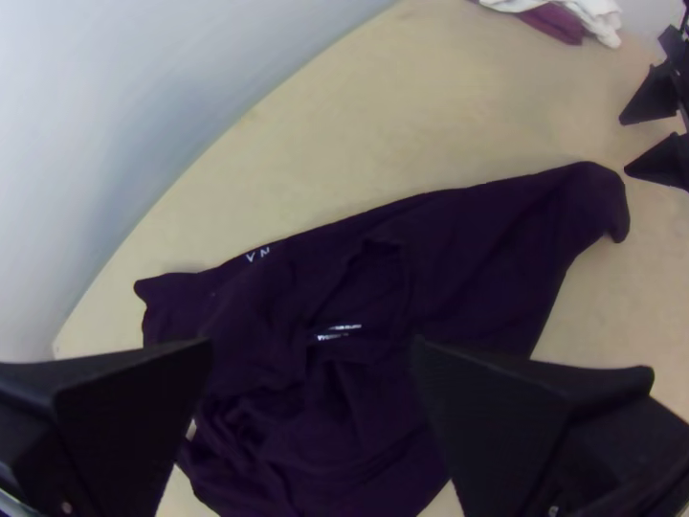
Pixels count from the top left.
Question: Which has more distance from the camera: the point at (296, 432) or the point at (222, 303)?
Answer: It would be the point at (222, 303).

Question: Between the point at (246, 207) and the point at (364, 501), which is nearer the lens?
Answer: The point at (364, 501) is in front.

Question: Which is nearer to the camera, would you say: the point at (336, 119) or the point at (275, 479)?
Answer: The point at (275, 479), it seems.

